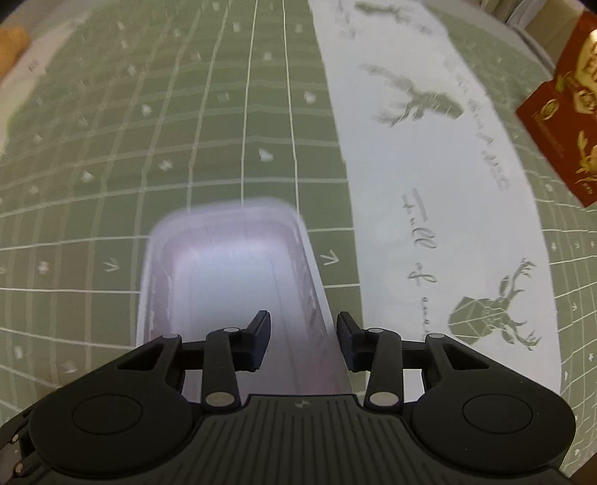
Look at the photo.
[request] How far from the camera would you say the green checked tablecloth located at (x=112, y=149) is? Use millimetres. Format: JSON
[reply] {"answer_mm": 244}
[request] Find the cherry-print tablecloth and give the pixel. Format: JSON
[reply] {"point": null}
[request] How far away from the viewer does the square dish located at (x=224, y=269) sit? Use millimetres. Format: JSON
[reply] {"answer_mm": 199}
